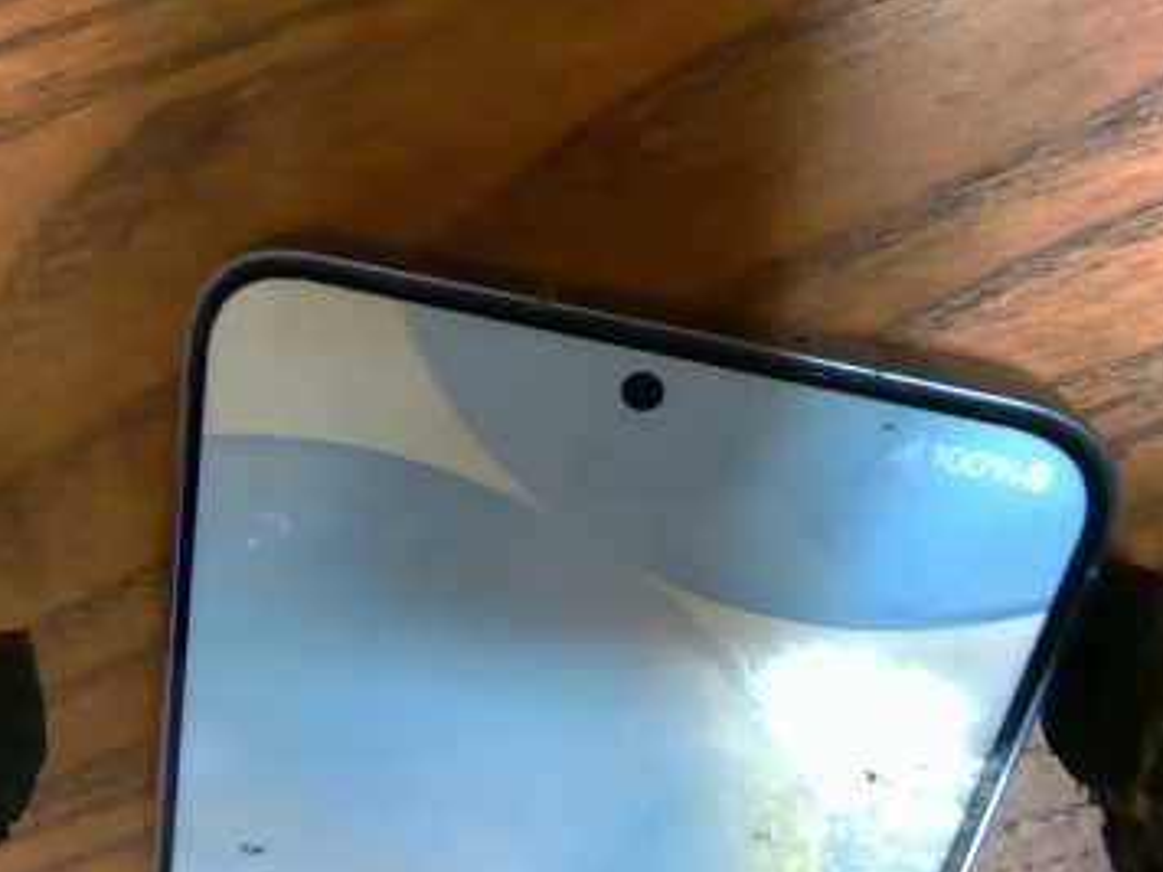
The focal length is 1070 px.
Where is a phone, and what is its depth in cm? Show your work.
Position in the image: (635, 576)
Edge pixels: (173, 574), (1067, 626)
Size in the image = sqrt((1067 - 173)**2 + (626 - 574)**2) = 896 px
Actual size ~ 8.0 cm
Depth = focal length * actual size / size in the image = 1070 * 8.0 / 896 = 9.6 cm
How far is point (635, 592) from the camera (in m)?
0.094
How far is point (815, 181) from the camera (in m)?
0.085
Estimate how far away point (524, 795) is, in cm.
10.3
